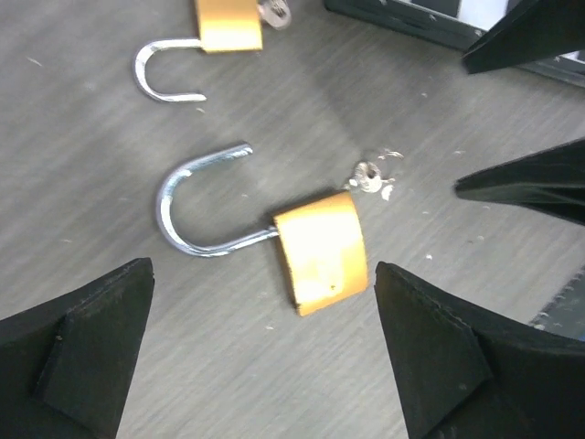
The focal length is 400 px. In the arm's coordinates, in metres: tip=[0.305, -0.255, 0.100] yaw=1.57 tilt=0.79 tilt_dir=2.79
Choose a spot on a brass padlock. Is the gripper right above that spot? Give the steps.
Brass padlock: at (317, 229)
Where the gripper would land: (217, 233)
Offset right in the image ≈ 0.056 m
Offset up in the image ≈ 0.002 m
Image right, in the arm's axes = (cos(yaw), sin(yaw)) = (cos(1.57), sin(1.57)) = (0.001, 1.000)
Image up, in the arm's axes = (-sin(yaw), cos(yaw)) = (-1.000, 0.001)
Move = offset right × image right + offset up × image up = 0.056 × (0.001, 1.000) + 0.002 × (-1.000, 0.001) = (-0.002, 0.056) m
Target = tip + move = (0.305, -0.255) + (-0.002, 0.056) = (0.303, -0.199) m
Length of the move = √((-0.002)² + 0.056²) = 0.056 m
Lined up (within 0.02 m)? 0.056 ≥ 0.02, so no
